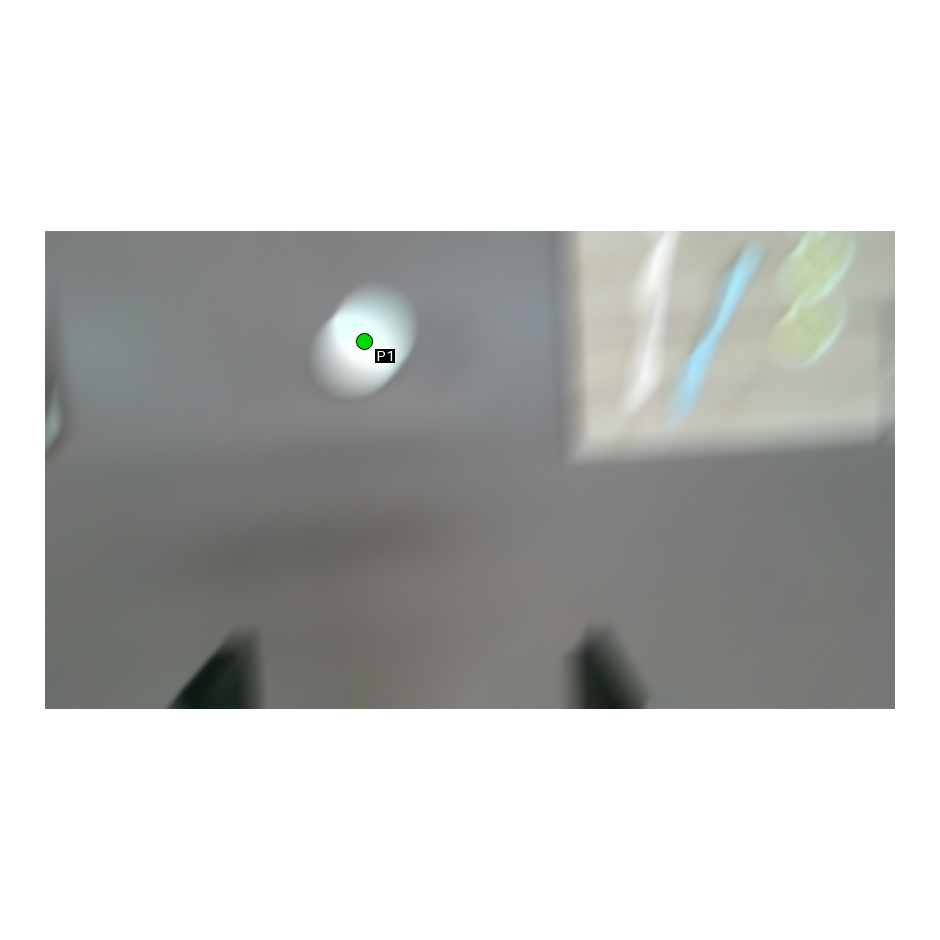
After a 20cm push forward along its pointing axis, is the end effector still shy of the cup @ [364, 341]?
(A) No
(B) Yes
B
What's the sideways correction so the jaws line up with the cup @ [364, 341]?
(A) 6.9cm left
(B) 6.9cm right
A
